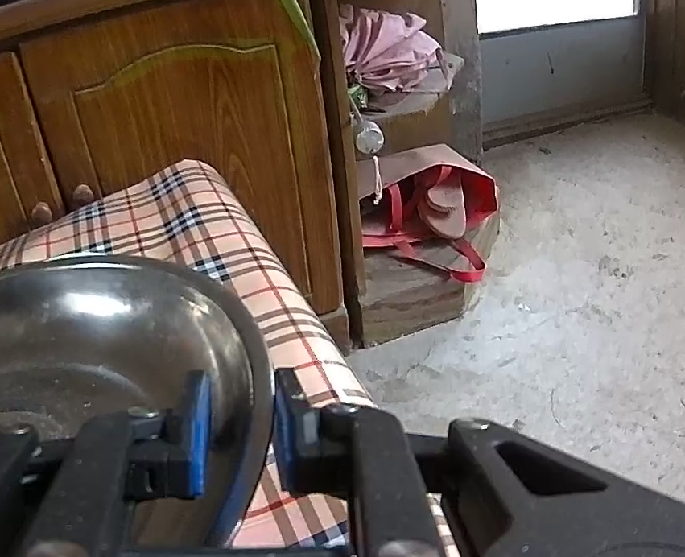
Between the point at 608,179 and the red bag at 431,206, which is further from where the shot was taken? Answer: The point at 608,179.
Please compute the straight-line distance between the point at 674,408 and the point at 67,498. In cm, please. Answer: ~104.9 cm.
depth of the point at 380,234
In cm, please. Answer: ~112.4 cm.
